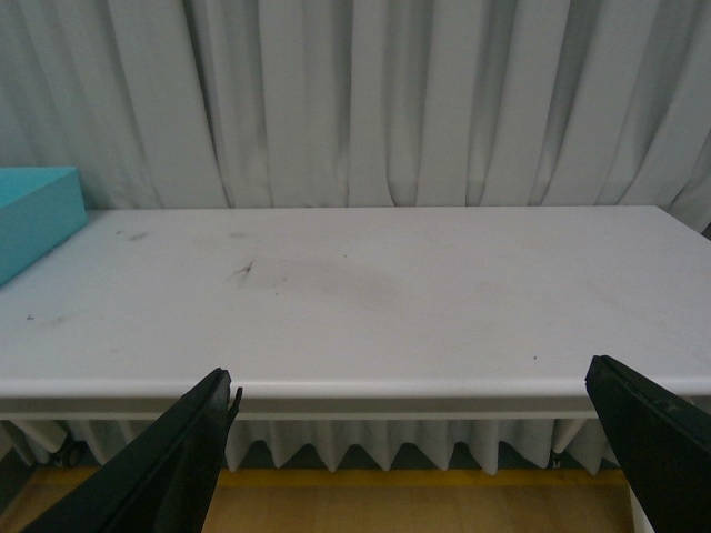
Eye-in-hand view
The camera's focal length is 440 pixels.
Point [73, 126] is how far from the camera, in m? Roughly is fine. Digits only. 0.66
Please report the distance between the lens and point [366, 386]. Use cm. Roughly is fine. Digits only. 45
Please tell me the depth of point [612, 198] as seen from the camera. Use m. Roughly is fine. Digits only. 0.76
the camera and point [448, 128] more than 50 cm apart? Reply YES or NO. YES
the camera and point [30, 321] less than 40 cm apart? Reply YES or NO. NO
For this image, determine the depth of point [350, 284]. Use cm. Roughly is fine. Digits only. 59
